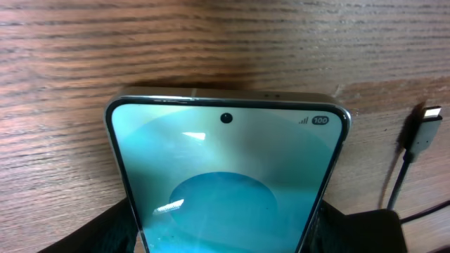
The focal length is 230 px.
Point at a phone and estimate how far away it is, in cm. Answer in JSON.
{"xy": [227, 153], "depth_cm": 6.8}
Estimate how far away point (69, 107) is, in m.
0.067
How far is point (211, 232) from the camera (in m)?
0.090
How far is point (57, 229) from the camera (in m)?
0.094
